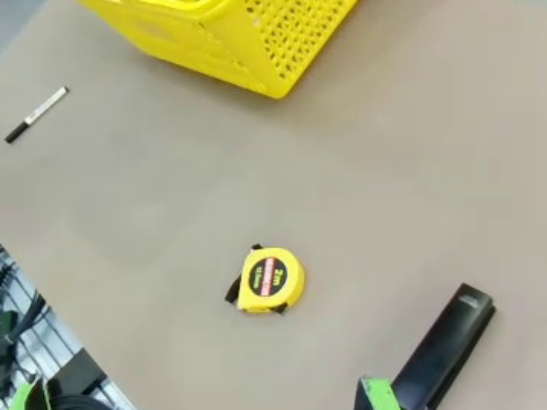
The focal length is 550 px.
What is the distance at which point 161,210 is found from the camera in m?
0.629

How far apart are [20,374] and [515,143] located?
30.23 inches

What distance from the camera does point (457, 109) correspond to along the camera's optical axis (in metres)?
0.532

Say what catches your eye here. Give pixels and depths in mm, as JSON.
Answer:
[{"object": "tape measure", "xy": [268, 279], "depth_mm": 504}, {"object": "stapler", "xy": [445, 355], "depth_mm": 389}]

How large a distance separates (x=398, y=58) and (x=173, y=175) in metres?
0.292

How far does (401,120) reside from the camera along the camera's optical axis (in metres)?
0.553

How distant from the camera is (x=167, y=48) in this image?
2.190ft

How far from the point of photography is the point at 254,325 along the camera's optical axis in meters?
0.513

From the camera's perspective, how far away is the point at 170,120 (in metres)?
0.696

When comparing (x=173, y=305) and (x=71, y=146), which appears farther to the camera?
(x=71, y=146)

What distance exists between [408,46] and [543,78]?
15.6cm

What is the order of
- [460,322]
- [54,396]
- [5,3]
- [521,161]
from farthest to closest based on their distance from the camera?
[5,3], [54,396], [521,161], [460,322]

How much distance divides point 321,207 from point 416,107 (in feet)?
0.467

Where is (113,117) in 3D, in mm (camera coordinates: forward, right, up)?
(750, -222, 125)

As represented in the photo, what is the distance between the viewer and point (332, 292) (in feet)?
1.631

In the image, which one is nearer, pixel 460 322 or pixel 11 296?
pixel 460 322

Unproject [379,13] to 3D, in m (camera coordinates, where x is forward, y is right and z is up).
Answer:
(0.634, 0.132, 0.228)

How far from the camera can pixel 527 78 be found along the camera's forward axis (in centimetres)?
51.3
